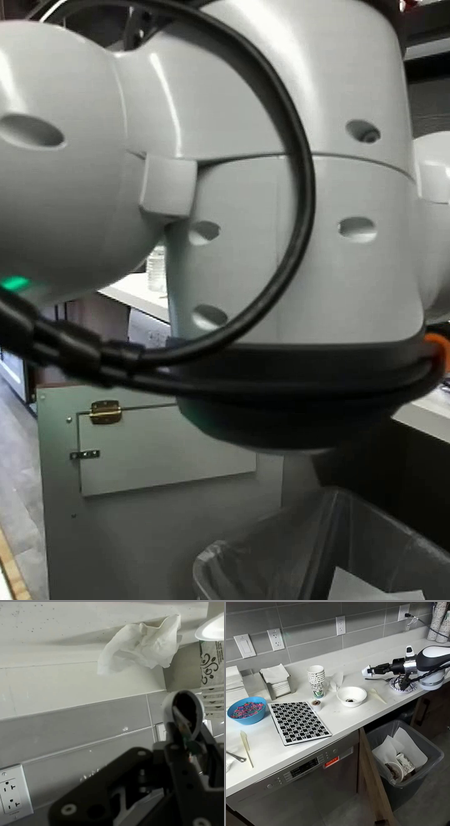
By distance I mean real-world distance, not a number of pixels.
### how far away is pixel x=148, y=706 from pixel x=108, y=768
57.5 centimeters

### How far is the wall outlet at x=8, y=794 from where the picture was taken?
51.5 centimeters

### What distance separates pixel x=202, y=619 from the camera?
35.7 centimeters

